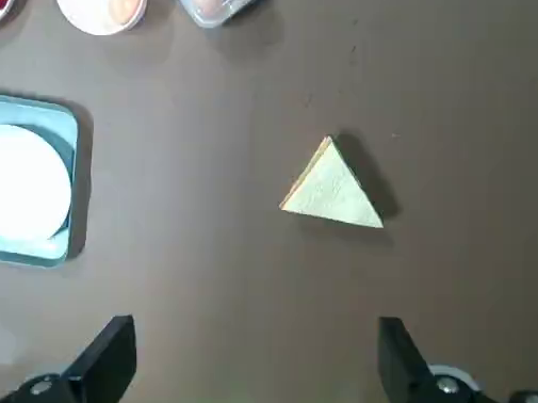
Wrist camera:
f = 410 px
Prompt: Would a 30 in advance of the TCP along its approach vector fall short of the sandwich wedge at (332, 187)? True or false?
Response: False

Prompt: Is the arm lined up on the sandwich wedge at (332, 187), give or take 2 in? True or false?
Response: False

